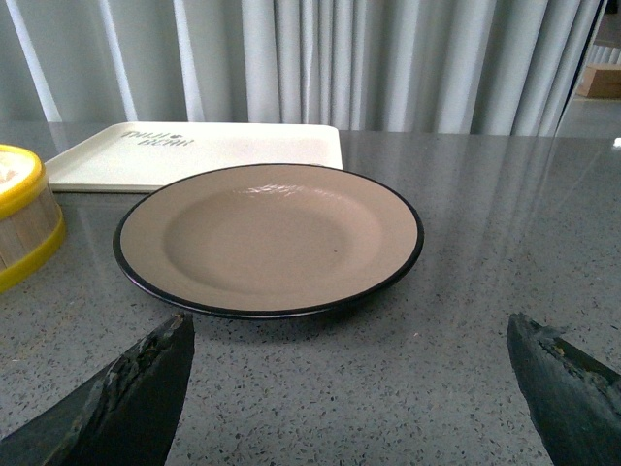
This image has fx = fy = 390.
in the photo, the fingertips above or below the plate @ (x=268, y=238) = below
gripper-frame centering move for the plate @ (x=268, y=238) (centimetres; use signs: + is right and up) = -4.5, -9.5
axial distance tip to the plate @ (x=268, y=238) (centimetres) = 20.7
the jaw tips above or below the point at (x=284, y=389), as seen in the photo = above
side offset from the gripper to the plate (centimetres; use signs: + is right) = -4.5
